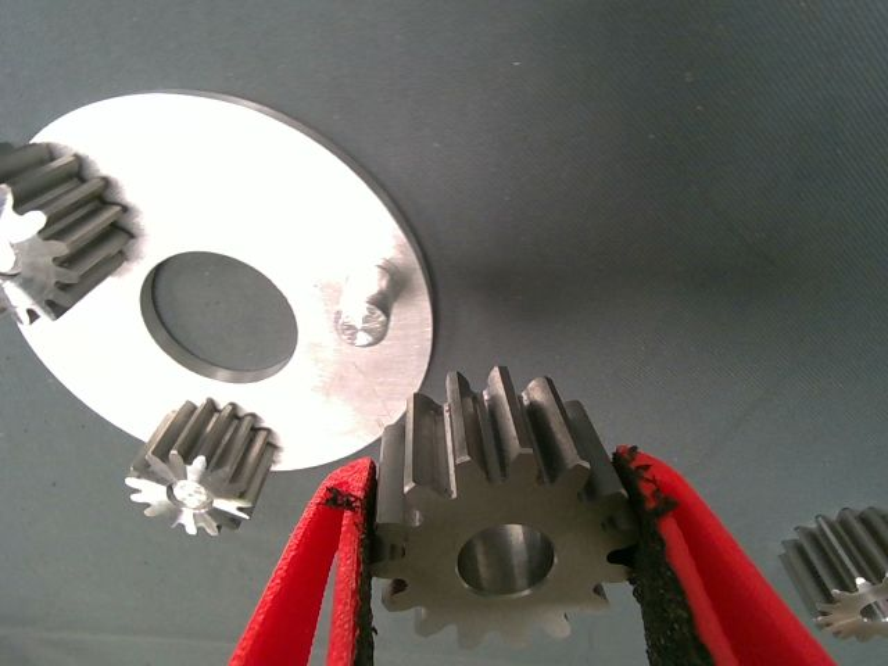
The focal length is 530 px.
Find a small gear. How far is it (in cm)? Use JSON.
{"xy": [199, 472], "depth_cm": 16.8}
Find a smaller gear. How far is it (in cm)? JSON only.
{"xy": [837, 561], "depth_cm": 21.1}
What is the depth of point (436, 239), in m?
0.157
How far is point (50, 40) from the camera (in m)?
0.133
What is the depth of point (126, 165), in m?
0.143
